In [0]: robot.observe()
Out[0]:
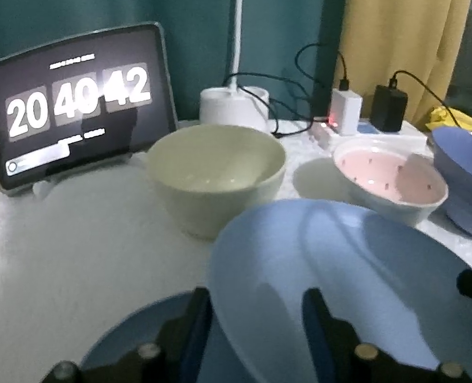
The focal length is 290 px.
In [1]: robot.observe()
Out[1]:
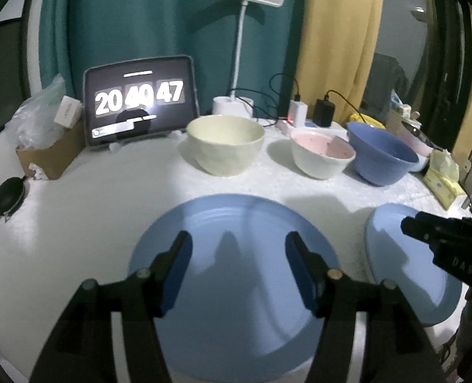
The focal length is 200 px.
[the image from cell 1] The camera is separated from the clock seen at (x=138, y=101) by 33.6cm.
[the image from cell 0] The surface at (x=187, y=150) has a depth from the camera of 28.4cm.
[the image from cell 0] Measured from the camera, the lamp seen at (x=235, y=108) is 35.9cm away.
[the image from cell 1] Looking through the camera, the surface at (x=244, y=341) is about 12.7cm away.
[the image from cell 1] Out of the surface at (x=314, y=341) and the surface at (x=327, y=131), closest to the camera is the surface at (x=314, y=341).
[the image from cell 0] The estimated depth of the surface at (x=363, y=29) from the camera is 34.5cm.
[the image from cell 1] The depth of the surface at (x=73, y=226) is 18.9cm.
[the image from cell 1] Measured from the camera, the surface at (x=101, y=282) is 14.7cm away.
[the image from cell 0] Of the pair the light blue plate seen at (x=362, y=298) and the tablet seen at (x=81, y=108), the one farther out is the tablet.
